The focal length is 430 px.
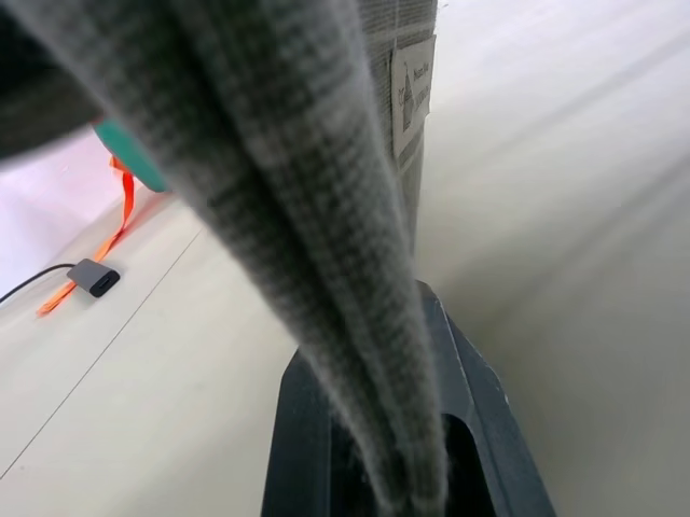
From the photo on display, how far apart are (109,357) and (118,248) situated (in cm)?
22.6

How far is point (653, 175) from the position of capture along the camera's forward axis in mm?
138

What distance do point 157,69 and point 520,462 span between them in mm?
64

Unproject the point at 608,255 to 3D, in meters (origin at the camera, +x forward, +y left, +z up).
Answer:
(0.122, -0.076, 0.001)

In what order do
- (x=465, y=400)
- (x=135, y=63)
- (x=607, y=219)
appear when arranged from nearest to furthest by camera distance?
1. (x=135, y=63)
2. (x=465, y=400)
3. (x=607, y=219)

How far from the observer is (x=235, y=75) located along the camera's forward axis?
1.75 inches

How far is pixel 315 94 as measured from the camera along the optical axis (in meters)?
0.05

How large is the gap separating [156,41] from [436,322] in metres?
0.06

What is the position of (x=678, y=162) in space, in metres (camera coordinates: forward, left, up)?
(0.137, -0.109, 0.032)

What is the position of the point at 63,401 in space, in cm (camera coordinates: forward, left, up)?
(24.6, 16.5, -8.3)

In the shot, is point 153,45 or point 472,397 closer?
point 153,45

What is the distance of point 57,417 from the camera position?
0.23 meters

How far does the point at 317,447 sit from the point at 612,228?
117 mm

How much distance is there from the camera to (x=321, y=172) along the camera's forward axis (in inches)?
2.02

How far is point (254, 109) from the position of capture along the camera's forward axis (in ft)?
0.15

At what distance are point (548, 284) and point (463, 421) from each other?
0.261 ft

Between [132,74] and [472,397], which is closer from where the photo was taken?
[132,74]

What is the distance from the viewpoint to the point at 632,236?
123mm

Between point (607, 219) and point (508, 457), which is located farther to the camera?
point (607, 219)

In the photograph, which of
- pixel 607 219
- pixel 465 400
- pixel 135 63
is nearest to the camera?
pixel 135 63

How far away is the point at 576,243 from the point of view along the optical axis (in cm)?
13.1

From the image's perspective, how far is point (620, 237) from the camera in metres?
0.12
